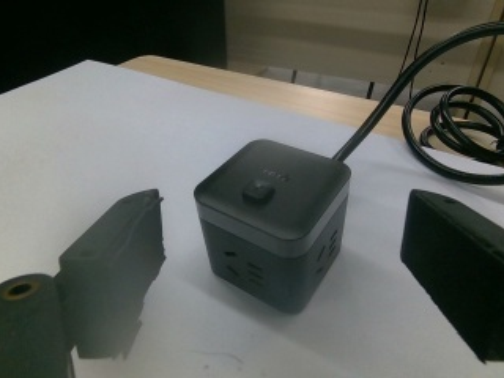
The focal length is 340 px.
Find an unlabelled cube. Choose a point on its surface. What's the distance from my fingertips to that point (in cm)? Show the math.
Where the fingertips would meet: at (278, 208), depth: about 11.2 cm
Unlabelled cube: at (273, 219), depth: about 14.2 cm
Ahead = object depth - fingertip depth = 14.2 - 11.2 = 3.0 cm
Right of the fingertips: about 0.0 cm
Down from the fingertips: about 0.6 cm
Distance = sqrt(ahead^2 + right^2 + down^2) = sqrt(3.0^2 + 0.0^2 + 0.6^2) = 3.1 cm
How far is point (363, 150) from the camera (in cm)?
27.5
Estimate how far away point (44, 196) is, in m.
0.26
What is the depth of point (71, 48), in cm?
73.7
